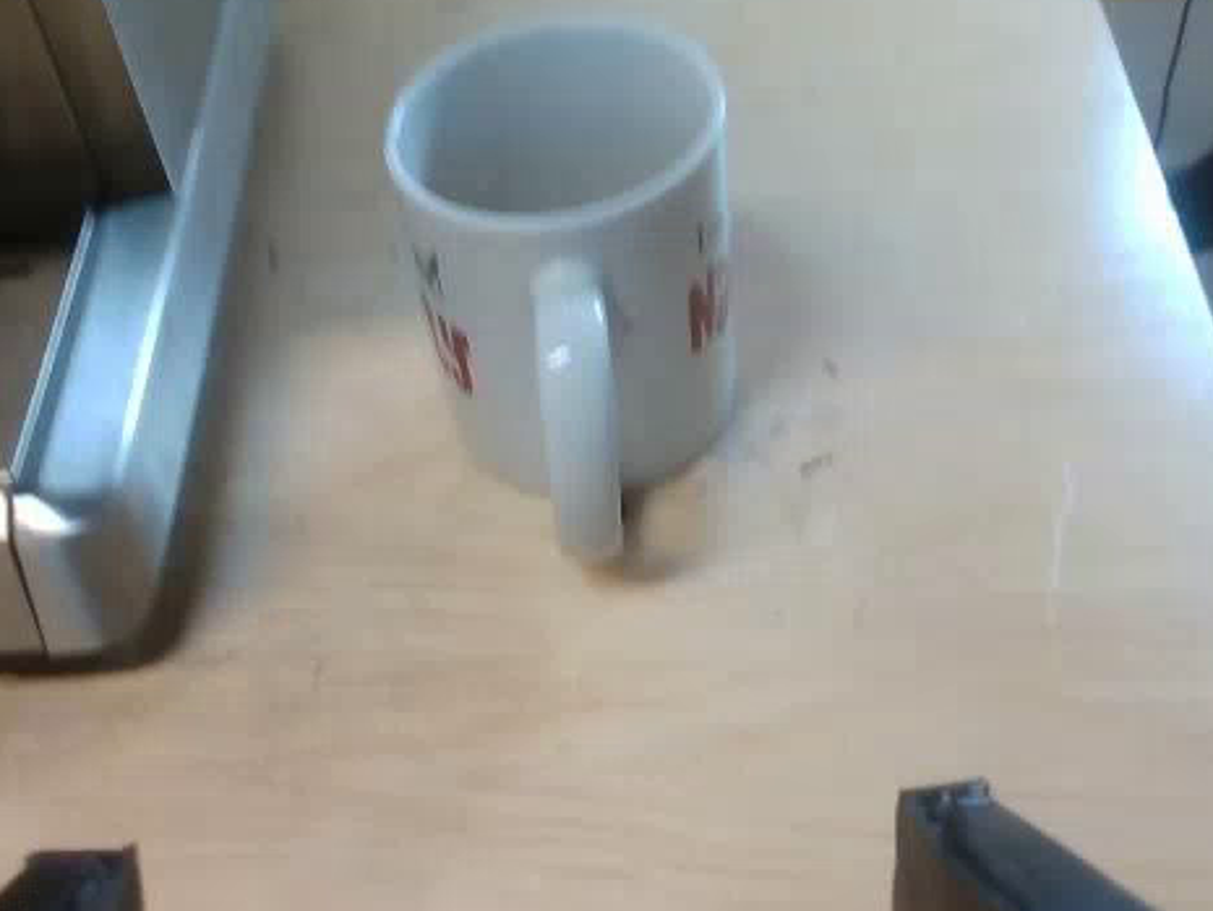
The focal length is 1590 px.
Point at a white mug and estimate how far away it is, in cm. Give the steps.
Position in the image: (556, 155)
Endpoints: (551, 22), (573, 551)
Size in the image = √((573 − 551)² + (551 − 22)²) = 529 px
Actual size ≈ 13.6 cm
Distance from the camera = focal length × actual size / size in the image = 1590 × 13.6 / 529 = 40.9 cm
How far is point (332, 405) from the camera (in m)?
0.464
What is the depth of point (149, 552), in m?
0.399
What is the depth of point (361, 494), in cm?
44.0
